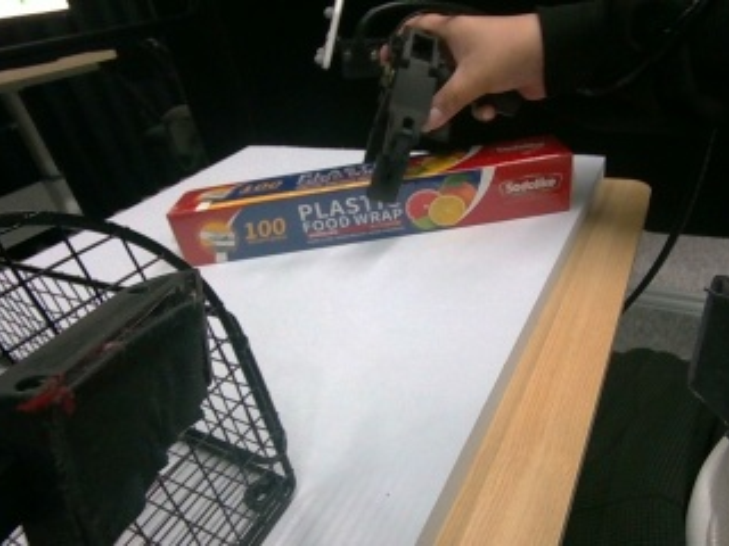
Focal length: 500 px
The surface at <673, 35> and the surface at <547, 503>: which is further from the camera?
The surface at <673, 35> lies farther out.
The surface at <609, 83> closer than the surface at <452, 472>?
no
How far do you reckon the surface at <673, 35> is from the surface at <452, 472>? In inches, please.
I get 12.0 inches.
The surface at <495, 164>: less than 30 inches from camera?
yes
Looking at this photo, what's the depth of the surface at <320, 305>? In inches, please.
About 14.2 inches.
